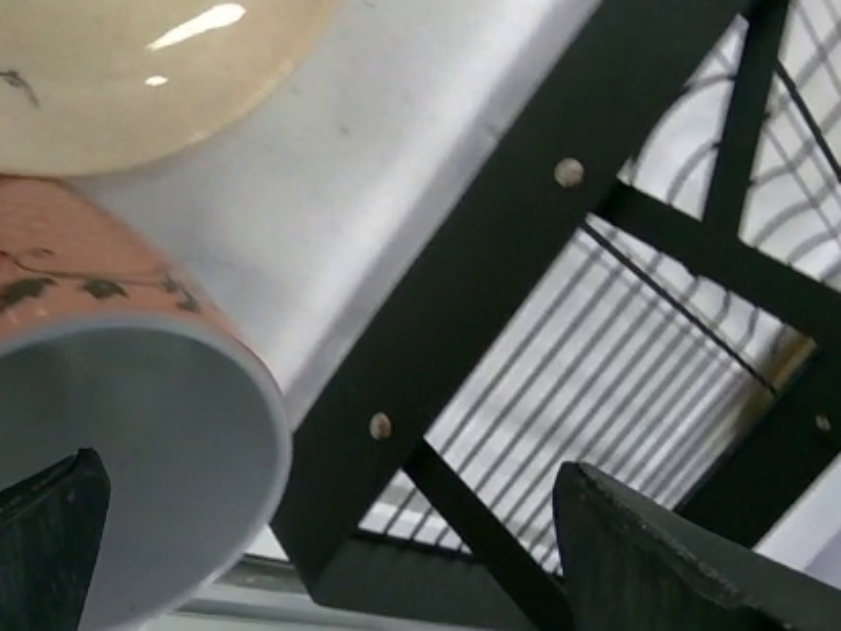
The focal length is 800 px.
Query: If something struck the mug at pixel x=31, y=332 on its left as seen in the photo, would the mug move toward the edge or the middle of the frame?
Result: the middle
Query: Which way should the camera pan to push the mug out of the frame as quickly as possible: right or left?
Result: right
